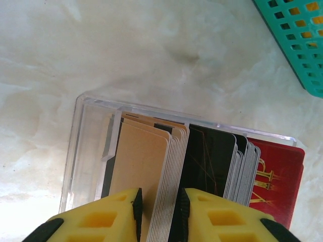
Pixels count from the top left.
the green basket located at (297, 45) L-R distance from jaws - 4.5in right.
Up/down to aim the gripper at the green basket located at (297, 45) (camera frame) - Up.
the green basket located at (297, 45) approach-axis distance ahead of gripper - 4.3in.
